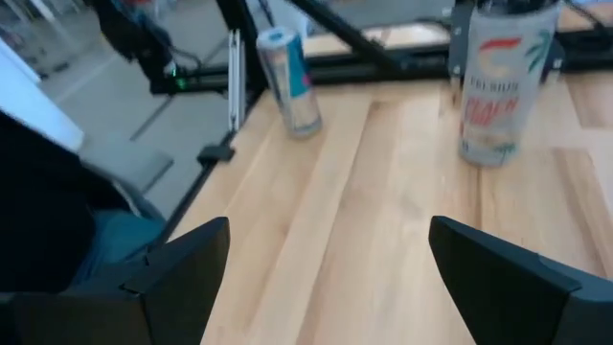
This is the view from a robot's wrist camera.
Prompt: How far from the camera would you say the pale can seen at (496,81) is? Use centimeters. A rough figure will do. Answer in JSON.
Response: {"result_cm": 25}

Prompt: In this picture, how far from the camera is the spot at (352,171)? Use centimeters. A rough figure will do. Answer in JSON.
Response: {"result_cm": 37}

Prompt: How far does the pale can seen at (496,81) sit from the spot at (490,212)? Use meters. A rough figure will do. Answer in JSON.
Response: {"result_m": 0.12}

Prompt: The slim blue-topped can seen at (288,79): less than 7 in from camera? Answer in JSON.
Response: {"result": false}

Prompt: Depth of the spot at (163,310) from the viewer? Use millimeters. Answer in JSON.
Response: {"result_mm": 66}

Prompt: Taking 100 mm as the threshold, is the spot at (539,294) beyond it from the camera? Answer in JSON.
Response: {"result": false}

